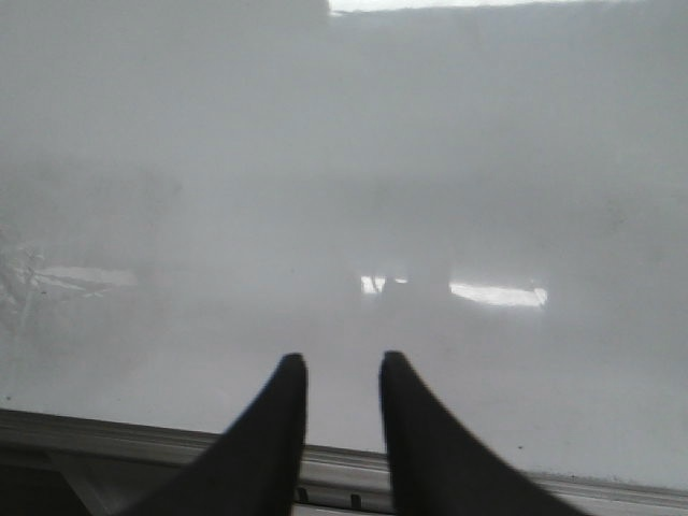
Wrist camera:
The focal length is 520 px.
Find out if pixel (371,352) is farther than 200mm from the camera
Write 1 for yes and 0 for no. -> 1
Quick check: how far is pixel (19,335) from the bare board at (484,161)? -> 280mm
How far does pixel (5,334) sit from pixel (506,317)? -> 284mm
